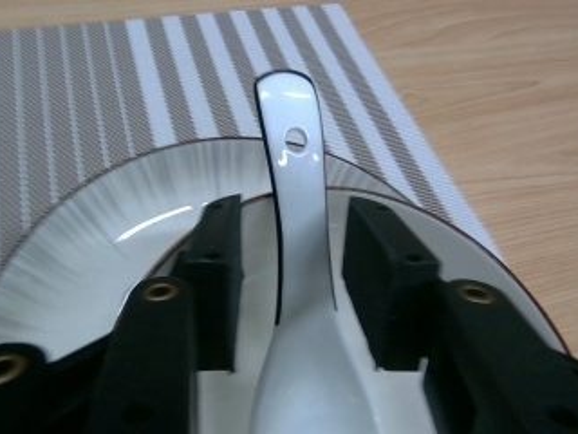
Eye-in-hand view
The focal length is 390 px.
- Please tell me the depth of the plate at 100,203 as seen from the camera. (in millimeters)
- ~148 millimeters
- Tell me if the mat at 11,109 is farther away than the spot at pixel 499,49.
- No
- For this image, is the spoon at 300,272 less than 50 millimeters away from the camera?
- No
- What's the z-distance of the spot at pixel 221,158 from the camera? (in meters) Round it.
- ~0.17 meters
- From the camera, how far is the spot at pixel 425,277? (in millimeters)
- ~76 millimeters
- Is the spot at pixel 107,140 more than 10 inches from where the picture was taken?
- No
